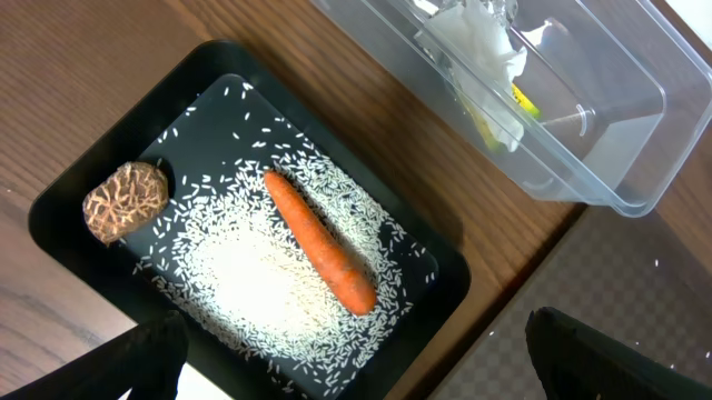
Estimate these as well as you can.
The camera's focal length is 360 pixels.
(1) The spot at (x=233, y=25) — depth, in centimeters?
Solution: 29.2
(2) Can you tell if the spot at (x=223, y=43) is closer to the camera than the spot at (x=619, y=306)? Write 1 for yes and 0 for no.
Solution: 1
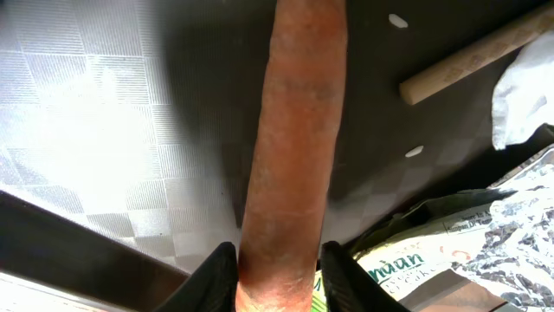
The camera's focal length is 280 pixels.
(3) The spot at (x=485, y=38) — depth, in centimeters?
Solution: 8.3
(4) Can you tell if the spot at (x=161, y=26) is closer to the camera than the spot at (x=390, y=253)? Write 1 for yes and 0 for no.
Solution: 1
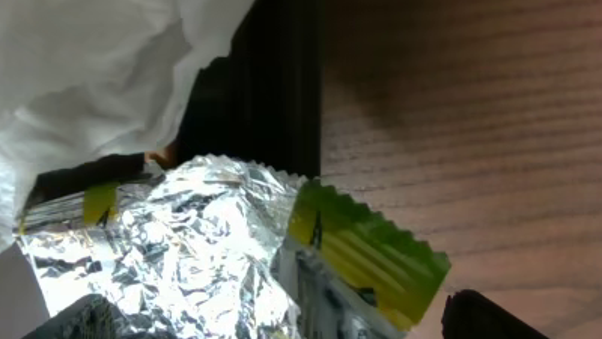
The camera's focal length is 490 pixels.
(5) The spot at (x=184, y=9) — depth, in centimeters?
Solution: 8.1
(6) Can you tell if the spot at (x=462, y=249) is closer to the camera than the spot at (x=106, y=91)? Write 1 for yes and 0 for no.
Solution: 0
